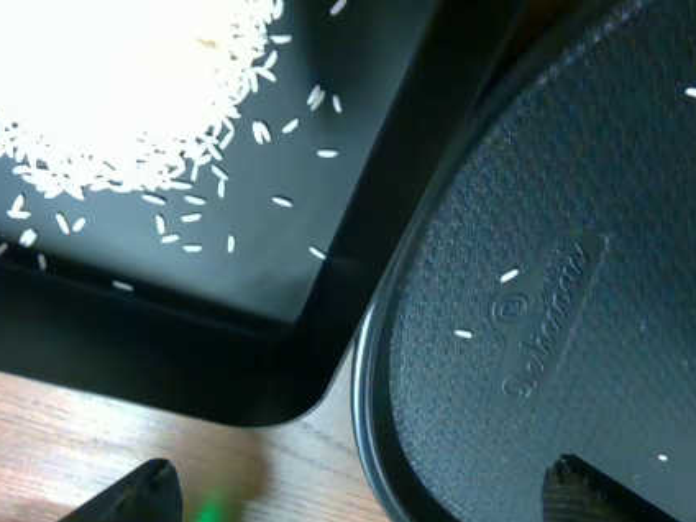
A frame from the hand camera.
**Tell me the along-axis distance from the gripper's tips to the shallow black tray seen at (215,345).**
Still 10.2 cm.

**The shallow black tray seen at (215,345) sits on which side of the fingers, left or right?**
Left.

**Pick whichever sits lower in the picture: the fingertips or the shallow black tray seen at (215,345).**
The fingertips are lower in the picture.

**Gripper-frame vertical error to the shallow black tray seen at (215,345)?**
Shift 3.3 cm down.

